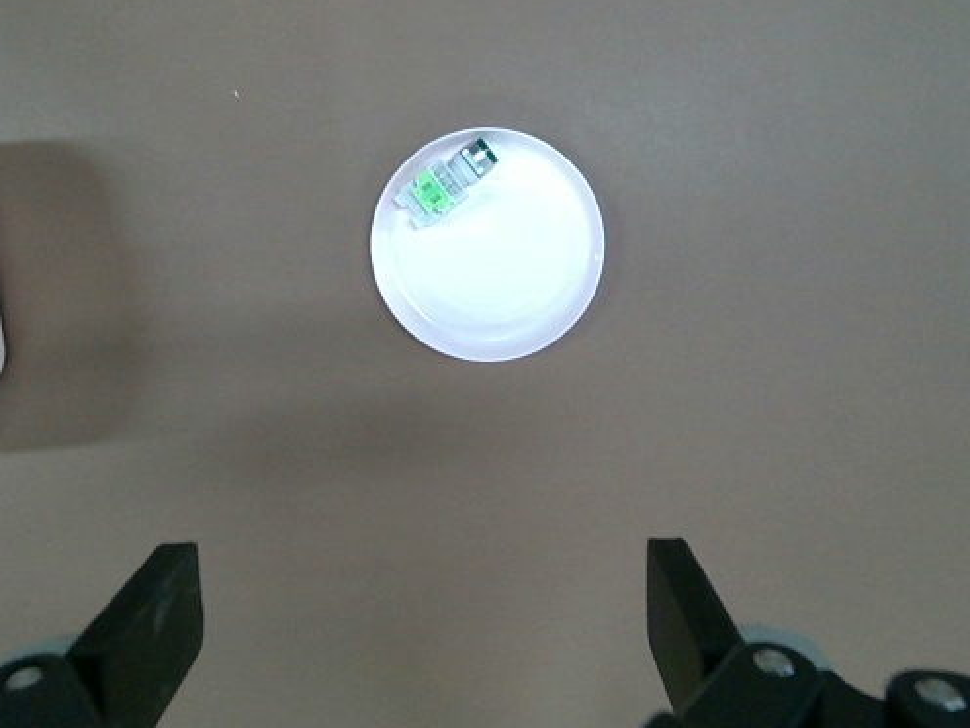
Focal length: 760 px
Estimate the pink plate near (509, 294)'s real width, not how big it looks in the image. Report lengths in cm. Looks like 18.6 centimetres.
